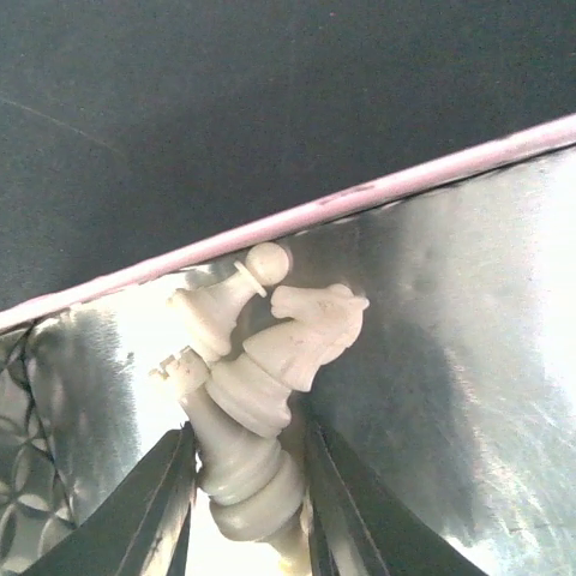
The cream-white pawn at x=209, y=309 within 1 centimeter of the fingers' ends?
Nope.
